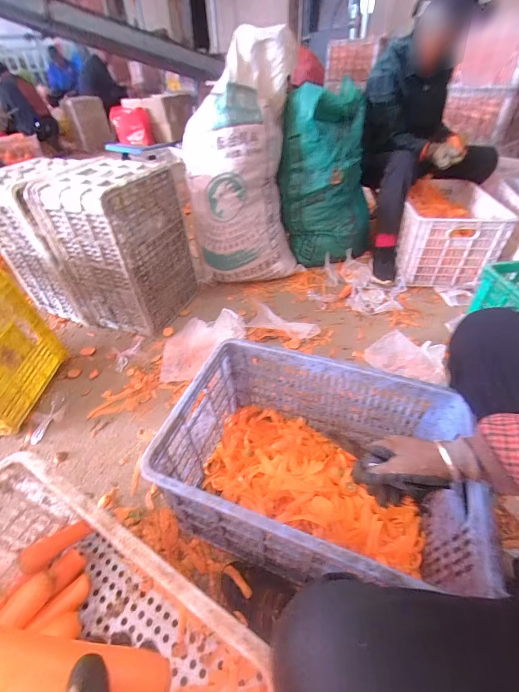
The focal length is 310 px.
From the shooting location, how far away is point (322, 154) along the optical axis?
1123mm

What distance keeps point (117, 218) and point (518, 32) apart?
2.339 m

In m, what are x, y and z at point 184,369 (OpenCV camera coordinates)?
(-0.239, 0.075, 0.983)

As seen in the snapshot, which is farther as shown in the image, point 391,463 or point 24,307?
point 24,307

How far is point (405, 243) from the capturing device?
1230 millimetres

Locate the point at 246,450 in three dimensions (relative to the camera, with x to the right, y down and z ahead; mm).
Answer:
(-31, 252, 747)

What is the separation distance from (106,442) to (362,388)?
0.672 meters

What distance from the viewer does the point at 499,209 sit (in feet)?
3.891

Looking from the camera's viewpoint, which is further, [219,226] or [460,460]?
[219,226]

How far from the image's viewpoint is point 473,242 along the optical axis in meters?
1.118

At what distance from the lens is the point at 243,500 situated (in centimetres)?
65.6

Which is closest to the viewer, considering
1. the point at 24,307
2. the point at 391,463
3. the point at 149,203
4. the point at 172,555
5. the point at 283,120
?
the point at 391,463

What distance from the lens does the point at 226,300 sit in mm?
1294

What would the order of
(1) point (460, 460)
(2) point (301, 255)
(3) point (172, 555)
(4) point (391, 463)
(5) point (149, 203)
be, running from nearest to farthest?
(1) point (460, 460) → (4) point (391, 463) → (3) point (172, 555) → (5) point (149, 203) → (2) point (301, 255)

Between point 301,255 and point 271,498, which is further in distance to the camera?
point 301,255

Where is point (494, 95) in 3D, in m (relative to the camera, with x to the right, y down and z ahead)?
(1.266, -1.347, 1.670)

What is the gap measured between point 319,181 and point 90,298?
3.099 ft

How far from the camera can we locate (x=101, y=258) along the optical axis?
936mm

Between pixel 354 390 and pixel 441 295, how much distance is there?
0.778m

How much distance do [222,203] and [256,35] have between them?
0.499 metres

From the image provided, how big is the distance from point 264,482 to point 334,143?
1135 mm

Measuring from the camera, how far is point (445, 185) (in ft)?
4.447

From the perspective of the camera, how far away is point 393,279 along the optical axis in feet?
4.119
